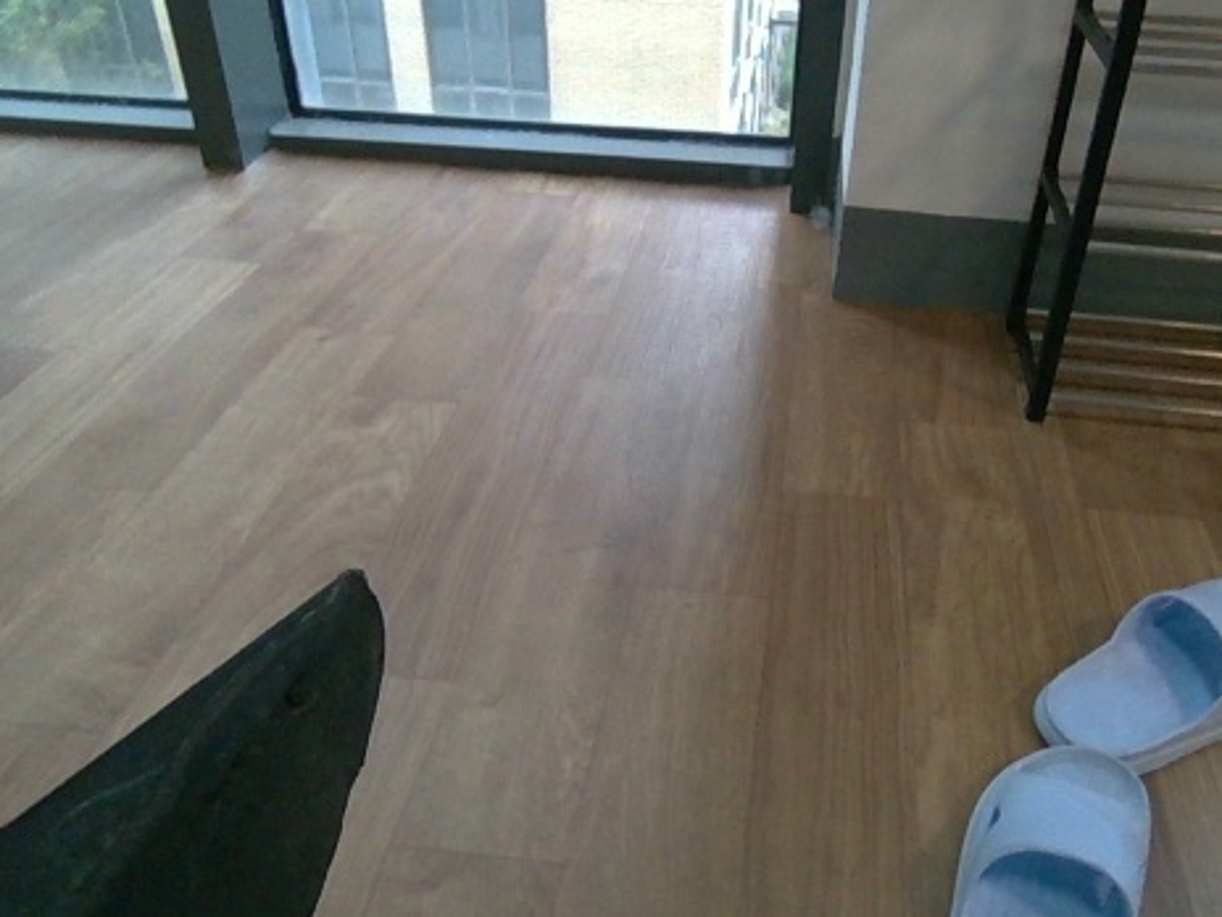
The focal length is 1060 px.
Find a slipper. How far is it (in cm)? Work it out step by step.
Pixel: (1054, 855)
Opposite edges: (958, 867), (1139, 901)
Apparent size = sqrt((1139 - 958)^2 + (901 - 867)^2) = 184 px
True size: about 9.6 cm
Depth = focal length * true size / apparent size = 1060 * 9.6 / 184 = 55.3 cm
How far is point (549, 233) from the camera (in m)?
1.411
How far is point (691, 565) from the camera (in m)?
0.854
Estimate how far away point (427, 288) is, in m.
1.263
